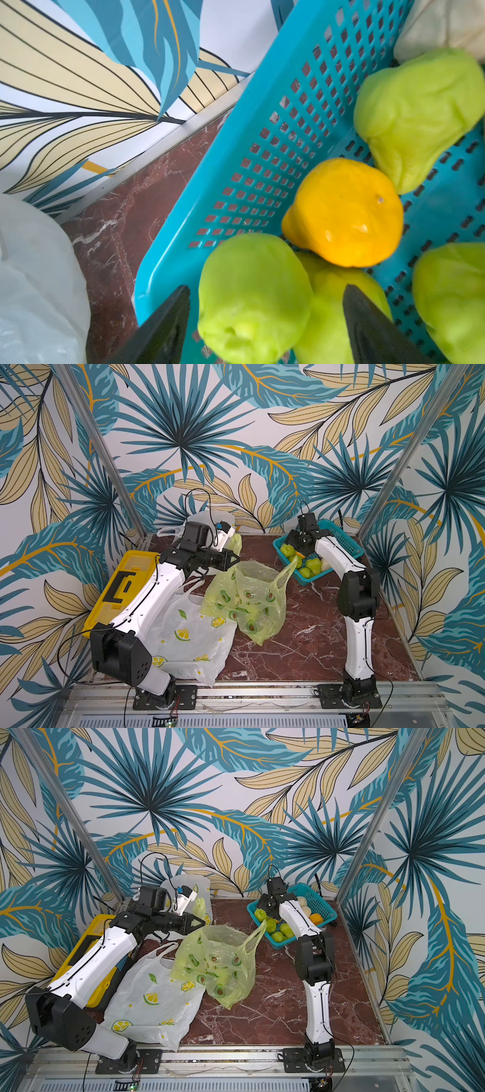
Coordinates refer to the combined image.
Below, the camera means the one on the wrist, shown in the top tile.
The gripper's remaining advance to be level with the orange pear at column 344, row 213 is 4.0 centimeters.
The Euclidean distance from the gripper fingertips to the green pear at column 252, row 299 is 0.8 centimeters.
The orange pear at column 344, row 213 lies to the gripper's right.
